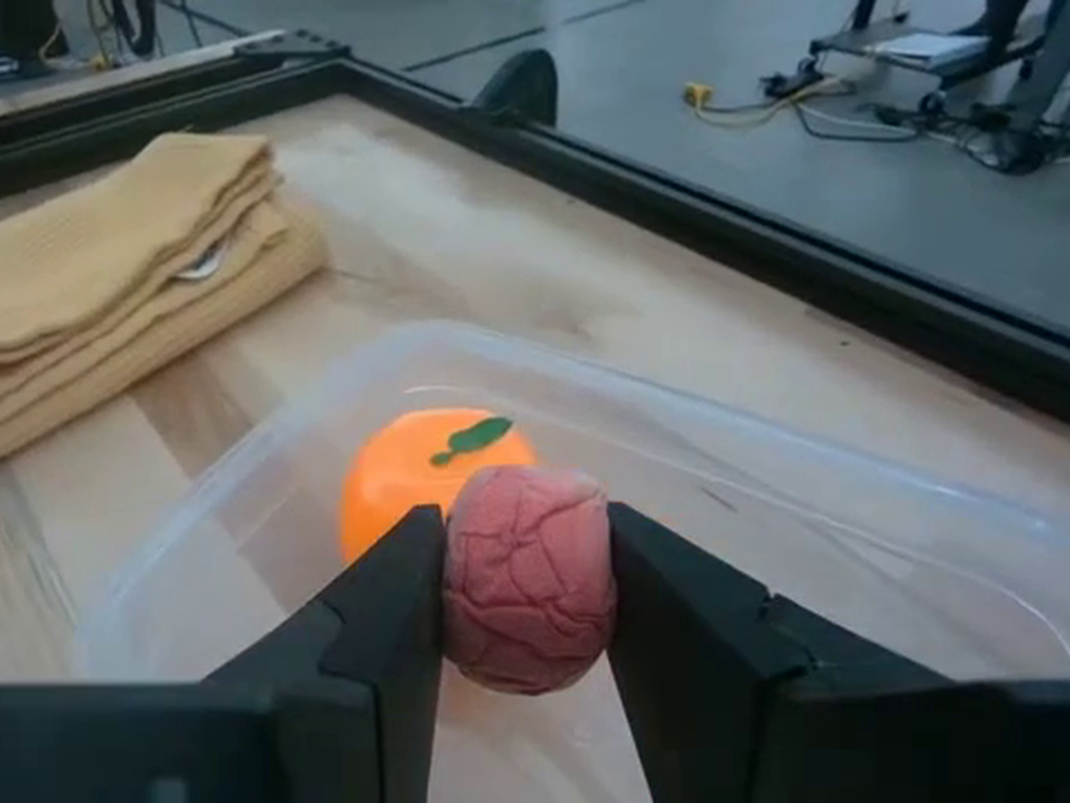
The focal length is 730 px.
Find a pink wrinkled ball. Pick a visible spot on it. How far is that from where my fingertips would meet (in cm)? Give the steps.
Where the fingertips would meet: pixel (520, 530), depth ≈ 10.9 cm
Pink wrinkled ball: pixel (529, 587), depth ≈ 9.0 cm
Ahead = object depth - fingertip depth = 9.0 - 10.9 = -1.9 cm
Right of the fingertips ≈ -0.1 cm
Down from the fingertips ≈ 0.4 cm
Straight-line distance = √(ahead² + right² + down²) = √((-1.9)² + (-0.1)² + 0.4²) = 1.9 cm
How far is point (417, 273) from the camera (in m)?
0.316
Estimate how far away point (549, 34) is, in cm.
332.9
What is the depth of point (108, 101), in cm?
45.1
